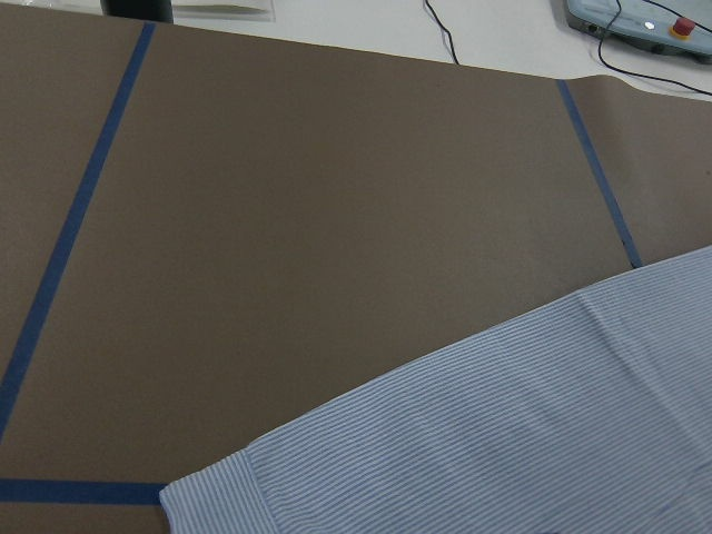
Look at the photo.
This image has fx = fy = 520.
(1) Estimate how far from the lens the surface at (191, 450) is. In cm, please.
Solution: 26.4 centimeters.
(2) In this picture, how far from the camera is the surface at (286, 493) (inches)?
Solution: 10.1 inches.
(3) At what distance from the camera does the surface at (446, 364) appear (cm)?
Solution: 31.5 centimeters.
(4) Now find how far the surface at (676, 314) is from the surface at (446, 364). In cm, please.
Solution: 18.5 centimeters.
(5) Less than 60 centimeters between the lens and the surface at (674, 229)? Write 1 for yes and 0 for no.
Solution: 1
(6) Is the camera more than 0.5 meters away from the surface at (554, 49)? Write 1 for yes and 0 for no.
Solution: 1
